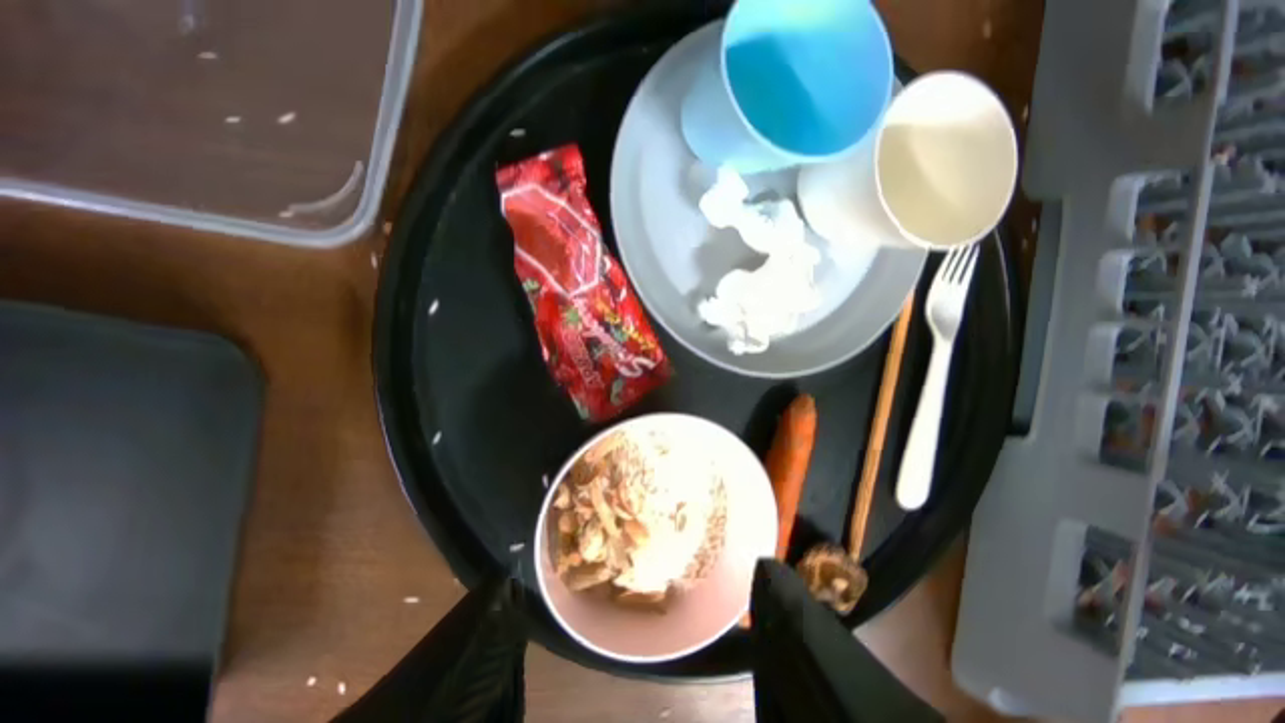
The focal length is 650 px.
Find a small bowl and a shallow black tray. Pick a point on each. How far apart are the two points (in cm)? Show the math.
Small bowl: at (635, 635), depth ≈ 31.5 cm
Shallow black tray: at (484, 428), depth ≈ 32.6 cm
Offset across the image ≈ 12.5 cm
Depth offset = 32.6 - 31.5 = 1.1 cm
Total distance = sqrt(offset across the image^2 + depth offset^2) = sqrt(12.5^2 + 1.1^2) = 12.5 cm
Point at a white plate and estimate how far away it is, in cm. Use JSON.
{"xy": [679, 254], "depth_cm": 34.3}
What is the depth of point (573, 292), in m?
0.323
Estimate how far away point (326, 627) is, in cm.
31.6
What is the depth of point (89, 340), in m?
0.276
